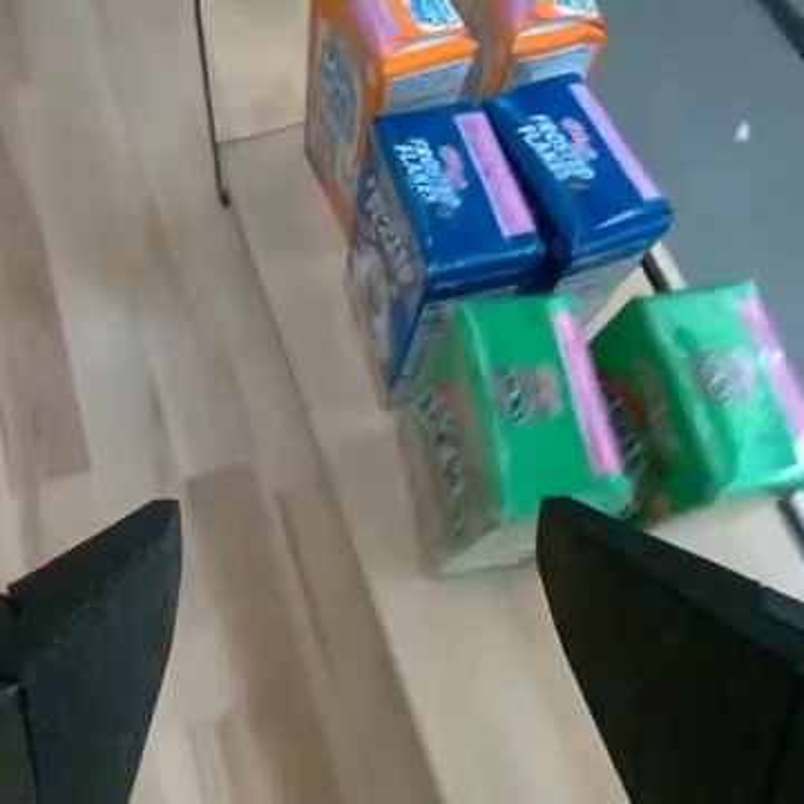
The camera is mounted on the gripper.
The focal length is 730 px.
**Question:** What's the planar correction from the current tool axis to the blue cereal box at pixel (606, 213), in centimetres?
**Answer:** 9.5 cm right and 3.1 cm up

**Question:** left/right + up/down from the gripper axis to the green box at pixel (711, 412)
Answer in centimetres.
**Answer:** 11.7 cm right and 2.5 cm down

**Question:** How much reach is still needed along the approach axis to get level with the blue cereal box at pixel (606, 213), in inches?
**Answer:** Approximately 6.3 in

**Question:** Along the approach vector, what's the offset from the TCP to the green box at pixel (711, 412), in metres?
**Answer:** Approximately 0.114 m

